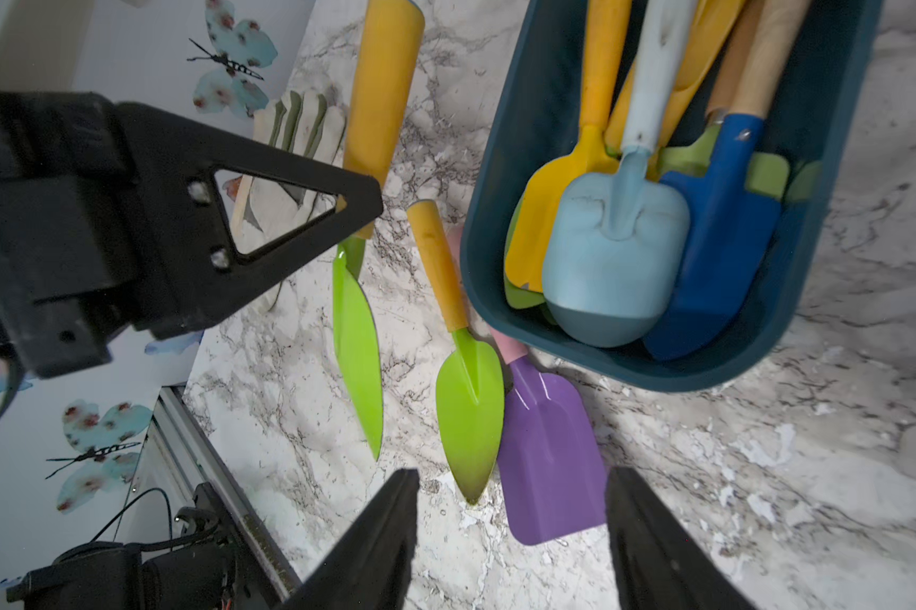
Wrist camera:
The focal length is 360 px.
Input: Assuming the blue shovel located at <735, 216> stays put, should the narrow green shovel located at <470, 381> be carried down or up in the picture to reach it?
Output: up
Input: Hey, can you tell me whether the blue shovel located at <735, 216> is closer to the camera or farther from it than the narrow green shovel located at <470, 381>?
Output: closer
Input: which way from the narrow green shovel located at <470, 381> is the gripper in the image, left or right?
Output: right
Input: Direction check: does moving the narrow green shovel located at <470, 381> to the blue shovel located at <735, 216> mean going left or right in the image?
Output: right
